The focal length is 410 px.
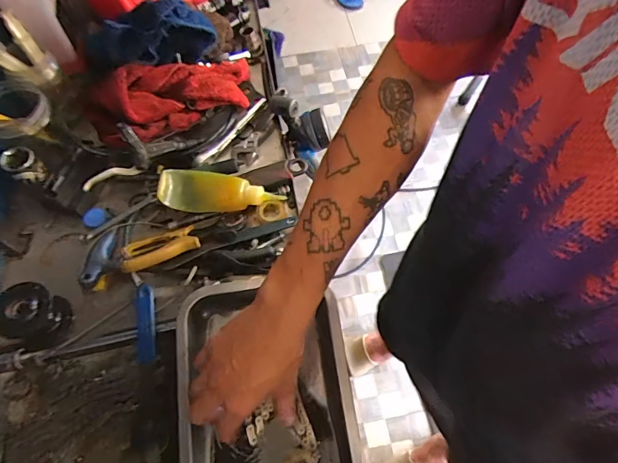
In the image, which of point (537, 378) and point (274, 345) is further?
point (274, 345)

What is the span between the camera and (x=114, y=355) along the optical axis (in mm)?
518

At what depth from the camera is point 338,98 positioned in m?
1.85

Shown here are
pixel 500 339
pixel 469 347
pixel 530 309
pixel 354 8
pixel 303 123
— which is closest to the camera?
pixel 530 309

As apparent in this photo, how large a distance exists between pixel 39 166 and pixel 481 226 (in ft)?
1.88

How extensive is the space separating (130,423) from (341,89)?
1.68m

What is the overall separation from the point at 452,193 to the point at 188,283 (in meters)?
0.36

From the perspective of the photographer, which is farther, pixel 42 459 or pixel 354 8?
pixel 354 8

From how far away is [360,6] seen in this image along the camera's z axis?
2.13 m

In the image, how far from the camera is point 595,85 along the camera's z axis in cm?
21.4

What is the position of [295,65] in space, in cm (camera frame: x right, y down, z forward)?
(-6.3, -79.3, 196.5)

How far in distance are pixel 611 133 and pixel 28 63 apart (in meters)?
0.71

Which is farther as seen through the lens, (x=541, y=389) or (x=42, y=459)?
(x=42, y=459)

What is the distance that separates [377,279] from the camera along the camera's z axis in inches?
57.51

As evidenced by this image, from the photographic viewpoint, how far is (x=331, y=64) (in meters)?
1.98

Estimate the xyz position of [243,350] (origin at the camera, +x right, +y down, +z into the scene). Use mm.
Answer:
(-60, 109, 378)

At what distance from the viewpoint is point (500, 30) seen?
0.922ft

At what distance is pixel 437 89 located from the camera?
1.150ft

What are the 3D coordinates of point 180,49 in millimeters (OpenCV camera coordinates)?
(-198, -280, 633)

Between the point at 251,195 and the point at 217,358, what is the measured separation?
24.0cm

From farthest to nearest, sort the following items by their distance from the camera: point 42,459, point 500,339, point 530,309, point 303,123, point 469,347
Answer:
1. point 303,123
2. point 42,459
3. point 469,347
4. point 500,339
5. point 530,309

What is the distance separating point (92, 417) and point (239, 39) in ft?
2.09

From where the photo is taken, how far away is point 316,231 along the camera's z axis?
369mm
